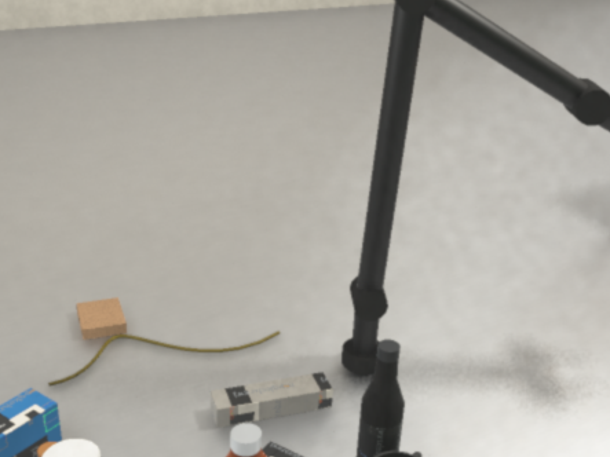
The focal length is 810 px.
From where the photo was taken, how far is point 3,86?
278.0 cm

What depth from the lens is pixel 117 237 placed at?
71.77 inches

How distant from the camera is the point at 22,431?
1.150 meters

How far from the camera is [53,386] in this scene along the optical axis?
133.9cm
